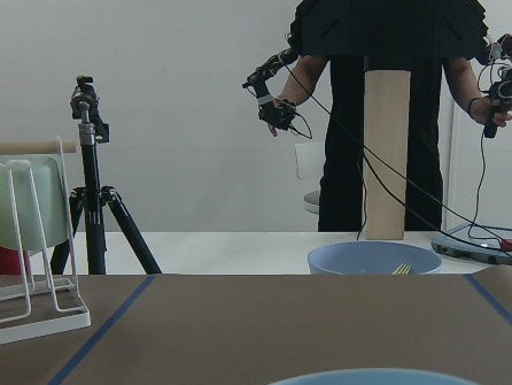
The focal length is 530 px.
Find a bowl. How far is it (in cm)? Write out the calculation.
Position in the image: (357, 256)
Endpoints: (308, 257), (440, 257)
Size in the image = 440 - 308 = 132 px
True size ~ 19.6 cm
Distance = focal length * true size / size in the image = 530 * 19.6 / 132 = 78.7 cm
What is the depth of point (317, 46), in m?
1.172
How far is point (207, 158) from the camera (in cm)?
244.9
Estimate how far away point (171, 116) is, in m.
2.391
